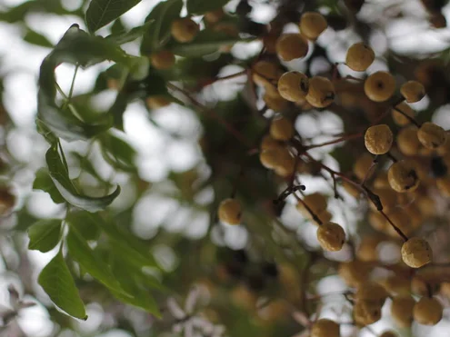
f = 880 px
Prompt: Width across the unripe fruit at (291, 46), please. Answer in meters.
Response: 0.012

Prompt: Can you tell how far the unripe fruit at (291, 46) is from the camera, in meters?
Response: 0.387

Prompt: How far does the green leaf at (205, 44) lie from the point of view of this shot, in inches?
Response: 15.3

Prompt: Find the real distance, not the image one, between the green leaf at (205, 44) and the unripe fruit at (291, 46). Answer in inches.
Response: 1.5

